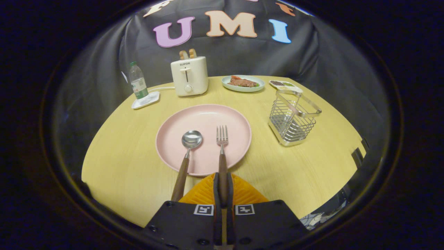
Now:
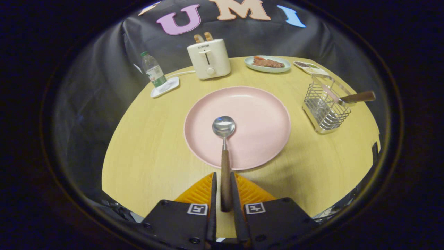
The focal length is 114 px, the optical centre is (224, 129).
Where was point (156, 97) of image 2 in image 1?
[136, 109]
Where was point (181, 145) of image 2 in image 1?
[153, 154]
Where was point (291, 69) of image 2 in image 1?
[265, 88]
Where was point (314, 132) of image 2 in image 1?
[278, 145]
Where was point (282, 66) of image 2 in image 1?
[255, 85]
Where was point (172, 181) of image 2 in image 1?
[143, 186]
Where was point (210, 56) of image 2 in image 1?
[190, 74]
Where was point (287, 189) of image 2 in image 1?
hidden
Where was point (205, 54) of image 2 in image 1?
[185, 71]
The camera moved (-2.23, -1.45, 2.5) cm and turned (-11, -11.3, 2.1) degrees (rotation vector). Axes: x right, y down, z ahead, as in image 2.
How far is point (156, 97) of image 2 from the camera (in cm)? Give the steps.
Same point in image 1: (136, 109)
Lens distortion: too large to triangulate
Depth ≈ 41.2 cm
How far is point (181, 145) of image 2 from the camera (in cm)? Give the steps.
Same point in image 1: (153, 154)
Lens distortion: too large to triangulate
Depth ≈ 22.9 cm
